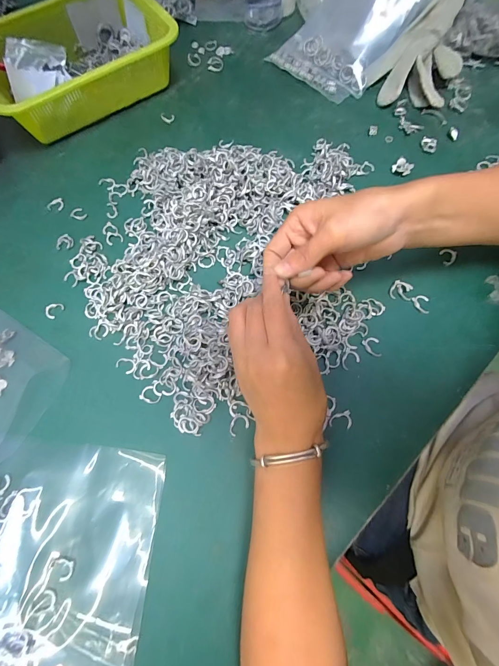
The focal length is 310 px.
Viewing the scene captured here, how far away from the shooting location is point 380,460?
297 mm

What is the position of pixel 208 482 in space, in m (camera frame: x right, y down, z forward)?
(-0.040, 0.140, 0.290)

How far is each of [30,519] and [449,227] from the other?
0.442 metres

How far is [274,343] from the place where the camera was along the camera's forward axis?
206 mm

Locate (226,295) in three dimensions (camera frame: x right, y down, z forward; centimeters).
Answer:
(-2.7, -4.1, 34.2)

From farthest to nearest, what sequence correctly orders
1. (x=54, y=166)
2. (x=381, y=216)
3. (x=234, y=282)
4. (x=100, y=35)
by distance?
1. (x=100, y=35)
2. (x=54, y=166)
3. (x=234, y=282)
4. (x=381, y=216)

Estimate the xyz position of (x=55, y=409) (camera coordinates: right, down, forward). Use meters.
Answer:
(-0.199, 0.078, 0.307)

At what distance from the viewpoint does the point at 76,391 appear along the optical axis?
1.035ft

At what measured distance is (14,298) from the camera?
0.348 meters

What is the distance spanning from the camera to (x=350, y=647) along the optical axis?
2.587 ft

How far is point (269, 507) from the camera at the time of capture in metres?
0.231

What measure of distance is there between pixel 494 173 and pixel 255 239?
0.224 meters

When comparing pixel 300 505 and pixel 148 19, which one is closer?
pixel 300 505

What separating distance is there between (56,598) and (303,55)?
729mm

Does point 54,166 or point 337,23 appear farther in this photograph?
point 337,23

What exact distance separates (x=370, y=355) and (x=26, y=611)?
38.4 cm

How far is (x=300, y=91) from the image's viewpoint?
47.3cm

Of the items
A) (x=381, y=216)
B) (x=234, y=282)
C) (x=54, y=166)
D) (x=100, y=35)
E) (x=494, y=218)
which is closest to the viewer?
(x=381, y=216)

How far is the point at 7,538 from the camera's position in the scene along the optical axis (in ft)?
0.885

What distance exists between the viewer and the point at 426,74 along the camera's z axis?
45.2 cm

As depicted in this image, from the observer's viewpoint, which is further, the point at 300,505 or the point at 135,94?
the point at 135,94

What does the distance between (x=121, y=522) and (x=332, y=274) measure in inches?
11.33

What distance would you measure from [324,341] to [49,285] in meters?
0.323
